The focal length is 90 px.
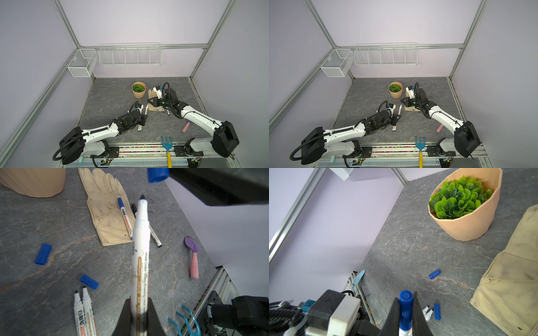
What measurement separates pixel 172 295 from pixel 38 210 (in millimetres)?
377

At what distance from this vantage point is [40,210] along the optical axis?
0.635ft

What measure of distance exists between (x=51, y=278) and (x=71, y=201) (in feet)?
0.571

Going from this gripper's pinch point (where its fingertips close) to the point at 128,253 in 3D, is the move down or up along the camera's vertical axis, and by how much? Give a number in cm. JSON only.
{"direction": "up", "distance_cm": 4.3}

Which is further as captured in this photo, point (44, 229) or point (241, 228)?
point (241, 228)

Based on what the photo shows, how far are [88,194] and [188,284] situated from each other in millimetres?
410

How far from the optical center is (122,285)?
0.721 ft

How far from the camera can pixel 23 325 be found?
13.2 centimetres

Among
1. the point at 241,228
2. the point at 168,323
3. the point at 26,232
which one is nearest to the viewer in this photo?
the point at 26,232

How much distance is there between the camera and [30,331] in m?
0.133

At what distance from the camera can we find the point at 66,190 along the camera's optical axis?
0.777 feet

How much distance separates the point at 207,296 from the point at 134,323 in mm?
420

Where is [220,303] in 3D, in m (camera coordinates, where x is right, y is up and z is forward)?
(0.330, -0.195, 0.374)

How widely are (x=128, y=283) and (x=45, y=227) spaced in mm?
202

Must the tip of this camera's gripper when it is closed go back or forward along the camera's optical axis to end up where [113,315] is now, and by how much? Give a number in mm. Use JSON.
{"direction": "forward", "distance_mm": 95}

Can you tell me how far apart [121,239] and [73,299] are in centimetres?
15.8

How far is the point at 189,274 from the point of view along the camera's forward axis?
35.9cm

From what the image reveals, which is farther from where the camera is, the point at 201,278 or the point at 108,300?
the point at 201,278

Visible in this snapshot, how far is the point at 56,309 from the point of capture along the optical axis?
0.154 m

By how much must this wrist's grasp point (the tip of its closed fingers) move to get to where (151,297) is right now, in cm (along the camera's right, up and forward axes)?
(4.1, -6.2, 15.0)

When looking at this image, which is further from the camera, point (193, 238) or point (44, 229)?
point (193, 238)

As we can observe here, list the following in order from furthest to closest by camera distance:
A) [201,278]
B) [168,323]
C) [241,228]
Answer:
[241,228], [201,278], [168,323]

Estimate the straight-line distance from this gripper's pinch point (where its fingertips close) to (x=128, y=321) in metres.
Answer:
0.038

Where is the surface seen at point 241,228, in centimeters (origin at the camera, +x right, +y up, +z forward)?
(46.3, 9.0, 41.6)

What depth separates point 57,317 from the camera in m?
0.151

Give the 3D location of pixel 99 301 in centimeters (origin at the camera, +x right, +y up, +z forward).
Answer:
(-7.3, -9.3, 18.6)

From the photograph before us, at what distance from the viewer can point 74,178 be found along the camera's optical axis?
261 mm
